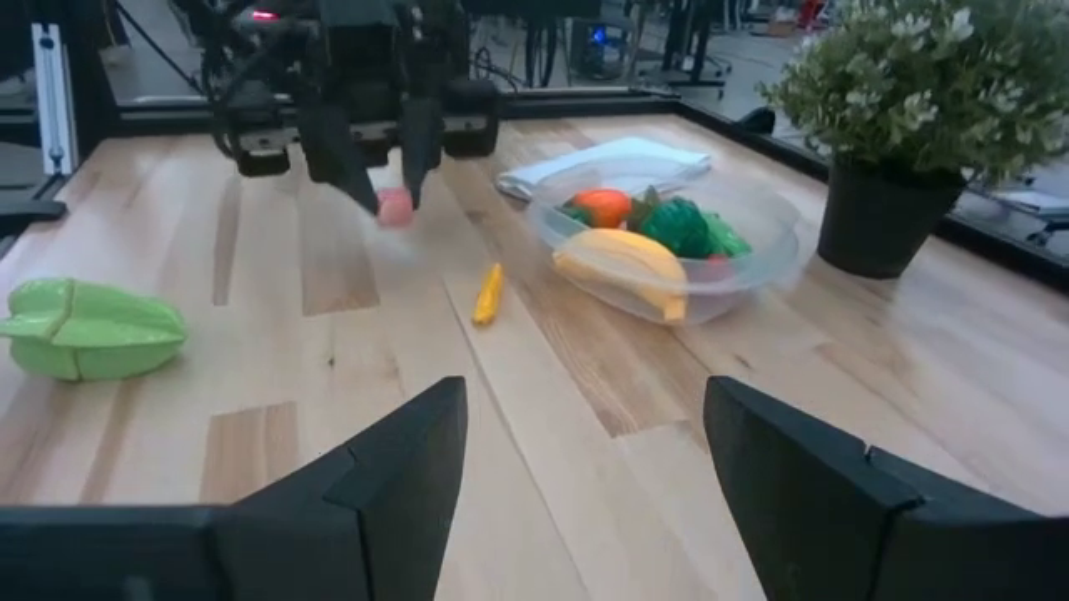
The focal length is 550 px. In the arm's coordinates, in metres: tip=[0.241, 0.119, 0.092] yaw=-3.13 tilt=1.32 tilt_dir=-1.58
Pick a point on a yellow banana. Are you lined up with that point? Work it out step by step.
Yellow banana: at (622, 267)
Where the gripper would land, going straight down: below the picture
Error right in the picture ≈ 0.046 m
Error up in the picture ≈ 0.196 m
Picture right, in the arm's axes = (cos(yaw), sin(yaw)) = (cos(-3.13), sin(-3.13)) = (-1.000, -0.012)
Picture up, in the arm's axes = (-sin(yaw), cos(yaw)) = (0.012, -1.000)
Move = error right × picture right + error up × picture up = 0.046 × (-1.000, -0.012) + 0.196 × (0.012, -1.000) = (-0.044, -0.197) m
Goal = tip + move = (0.241, 0.119) + (-0.044, -0.197) = (0.197, -0.078) m
Length of the move = √((-0.044)² + (-0.197)²) = 0.202 m
Lined up (within 0.02 m)? 0.202 ≥ 0.02, so no
